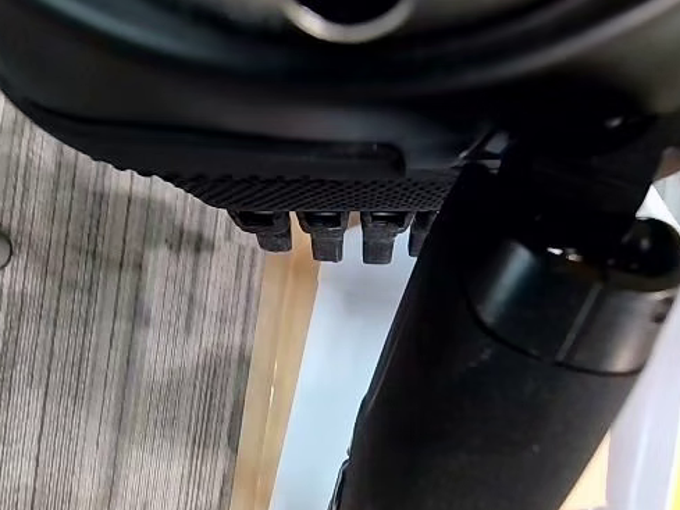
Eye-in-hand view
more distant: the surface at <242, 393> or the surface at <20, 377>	the surface at <242, 393>
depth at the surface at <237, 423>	61 cm
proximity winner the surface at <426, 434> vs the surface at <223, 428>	the surface at <426, 434>
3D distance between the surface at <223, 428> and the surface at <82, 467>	17 cm
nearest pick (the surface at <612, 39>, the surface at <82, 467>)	the surface at <612, 39>
